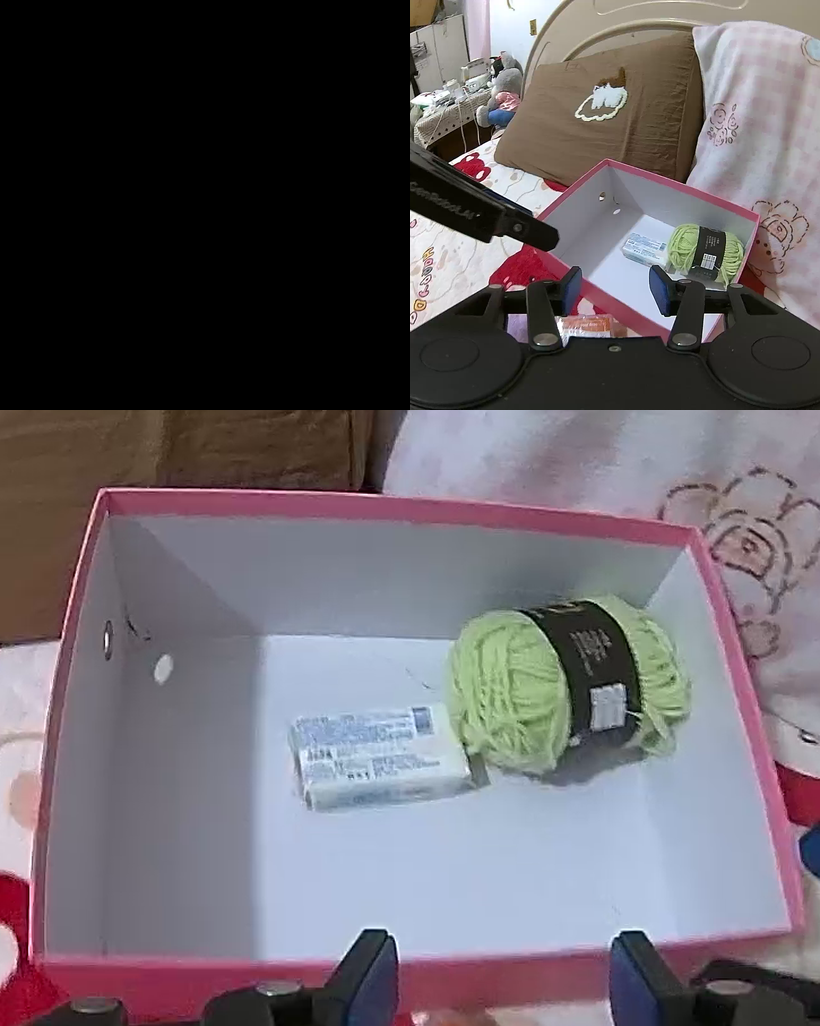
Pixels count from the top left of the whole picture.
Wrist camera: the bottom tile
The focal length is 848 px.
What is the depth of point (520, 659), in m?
0.372
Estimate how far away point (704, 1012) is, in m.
0.100
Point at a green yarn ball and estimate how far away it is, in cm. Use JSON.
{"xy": [553, 691], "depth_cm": 37.2}
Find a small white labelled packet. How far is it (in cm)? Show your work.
Location: (376, 756)
Edge pixels: (294, 766), (463, 747)
Apparent size = √((463 − 294)² + (766 − 747)²) = 170 px
True size ≈ 8.0 cm
Distance = focal length × true size / apparent size = 848 × 8.0 / 170 = 39.9 cm
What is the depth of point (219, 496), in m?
0.333
